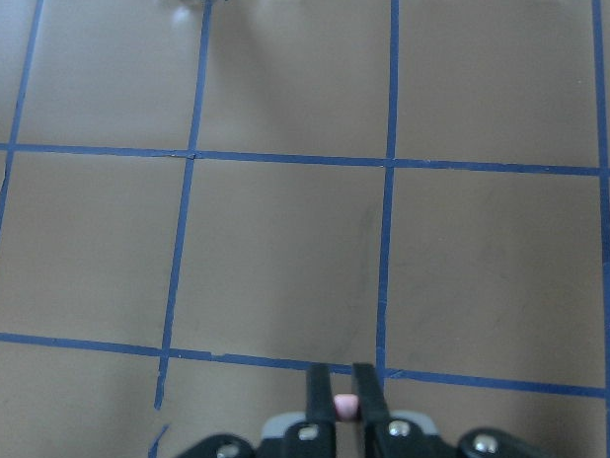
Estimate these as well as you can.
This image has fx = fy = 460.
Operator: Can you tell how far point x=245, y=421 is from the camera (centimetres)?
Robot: The depth is 50.5 centimetres.
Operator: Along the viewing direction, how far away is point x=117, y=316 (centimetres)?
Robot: Roughly 54.0 centimetres.
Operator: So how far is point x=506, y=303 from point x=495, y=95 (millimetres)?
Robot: I get 239 millimetres.
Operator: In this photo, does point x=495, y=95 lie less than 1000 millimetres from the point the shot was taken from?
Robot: yes
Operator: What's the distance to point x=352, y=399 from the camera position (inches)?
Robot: Close to 5.6 inches.
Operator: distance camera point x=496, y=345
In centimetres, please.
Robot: That's 48.8 centimetres.
